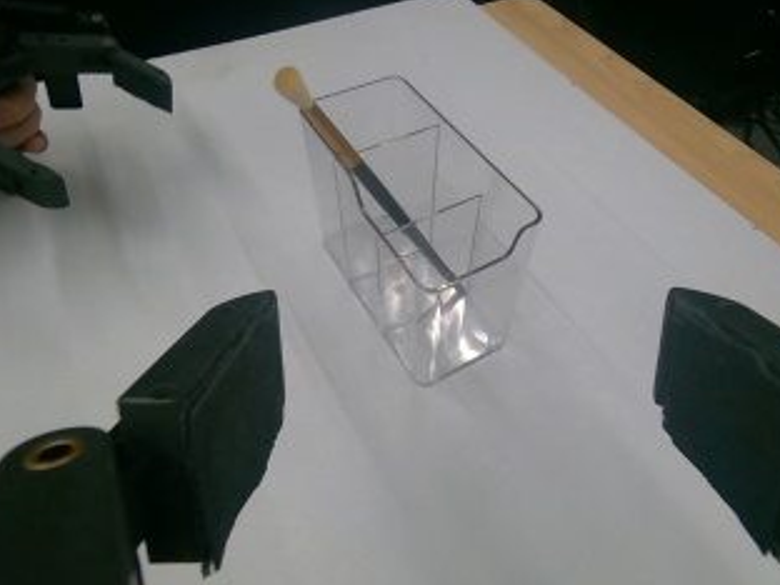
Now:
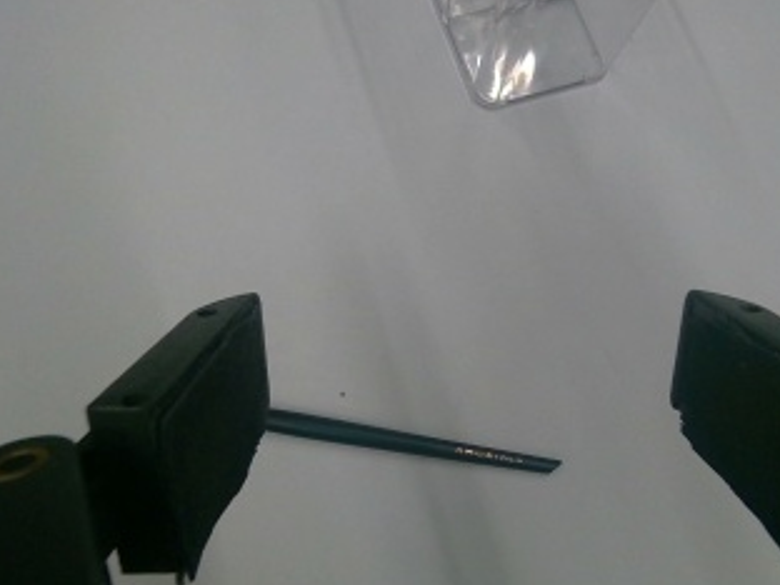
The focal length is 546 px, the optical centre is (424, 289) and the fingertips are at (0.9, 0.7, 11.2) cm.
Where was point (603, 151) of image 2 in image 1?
[519, 396]
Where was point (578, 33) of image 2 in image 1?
[477, 318]
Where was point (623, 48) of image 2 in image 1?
[511, 321]
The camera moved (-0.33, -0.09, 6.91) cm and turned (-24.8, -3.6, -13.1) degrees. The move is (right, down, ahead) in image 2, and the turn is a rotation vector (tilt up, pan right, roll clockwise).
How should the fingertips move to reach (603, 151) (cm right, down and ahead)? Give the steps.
Same point in image 1: (519, 396)
Lens distortion: small
Corrected for the turn = (519, 396) rotated by (24.8, 3.6, 13.1) degrees = (555, 181)
Disparity in x = 555 - 603 = -48 px
Pixels from centre = 555 - 424 = 131 px
Depth = (focal length * move right - pixels from centre * move ahead) / disparity = (546 * (-0.33) - 131 * 6.91) / (-48) = (-180.18 - 905.21) / (-48) = -1085.39 / (-48) = 22.6 cm
Right of the camera = (x - centre x) * depth / focal length = (603 - 424) * 22.6 / 546 = 7.4 cm
Down from the camera = (y - centre y) * depth / focal length = (151 - 289) * 22.6 / 546 = -5.7 cm
From the fingertips = (right, down, depth) - fingertips = (7.4, -5.7, 22.6) - (0.9, 0.7, 11.2) = (6.5, -6.4, 11.4) cm
Between the fingers? no
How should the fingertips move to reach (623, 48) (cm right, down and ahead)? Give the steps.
Same point in image 1: (511, 321)
Lens distortion: small
Corrected for the turn = (511, 321) rotated by (24.8, 3.6, 13.1) degrees = (572, 101)
Disparity in y = 101 - 48 = 53 px
Pixels from centre = 101 - 289 = -188 px
Depth = (focal length * move down - pixels from centre * move ahead) / disparity = (546 * (-0.09) - (-188) * 6.91) / 53 = (-49.14 - (-1299.08)) / 53 = 1249.94 / 53 = 23.6 cm
Right of the camera = (x - centre x) * depth / focal length = (623 - 424) * 23.6 / 546 = 8.6 cm
Down from the camera = (y - centre y) * depth / focal length = (48 - 289) * 23.6 / 546 = -10.4 cm
From the fingertips = (right, down, depth) - fingertips = (8.6, -10.4, 23.6) - (0.9, 0.7, 11.2) = (7.7, -11.1, 12.4) cm
Between the fingers? no
